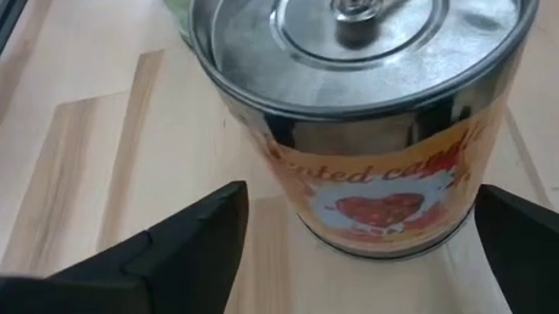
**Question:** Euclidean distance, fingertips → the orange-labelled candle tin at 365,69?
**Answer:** 2.0 in.

